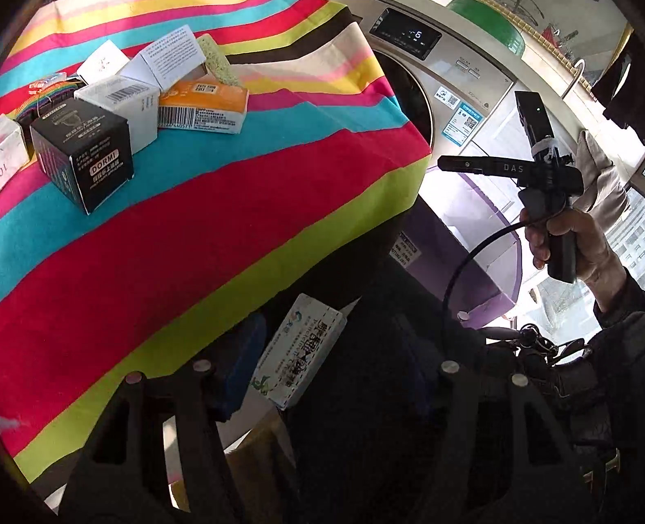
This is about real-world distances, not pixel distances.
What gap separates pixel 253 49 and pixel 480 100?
50.7cm

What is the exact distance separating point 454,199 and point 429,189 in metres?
0.06

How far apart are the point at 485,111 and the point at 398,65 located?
23.8cm

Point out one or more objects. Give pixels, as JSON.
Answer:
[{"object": "striped desk", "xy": [242, 192]}]

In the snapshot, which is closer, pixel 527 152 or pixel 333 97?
pixel 333 97

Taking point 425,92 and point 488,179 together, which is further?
point 488,179

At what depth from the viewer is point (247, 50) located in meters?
0.31

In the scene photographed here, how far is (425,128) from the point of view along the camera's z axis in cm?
51.3

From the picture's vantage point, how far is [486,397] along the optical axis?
0.05 meters

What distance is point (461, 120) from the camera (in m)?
0.47

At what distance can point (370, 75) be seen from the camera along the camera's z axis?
1.122ft

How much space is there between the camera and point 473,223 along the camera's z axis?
1.559ft

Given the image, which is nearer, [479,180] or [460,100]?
[460,100]

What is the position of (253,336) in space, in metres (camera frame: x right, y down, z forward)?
(-0.026, 0.028, 0.089)

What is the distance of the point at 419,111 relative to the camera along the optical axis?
0.49 m

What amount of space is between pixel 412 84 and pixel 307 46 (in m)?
0.27

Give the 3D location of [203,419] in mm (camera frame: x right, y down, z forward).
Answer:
(-30, 40, 49)

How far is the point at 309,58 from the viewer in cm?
34.8
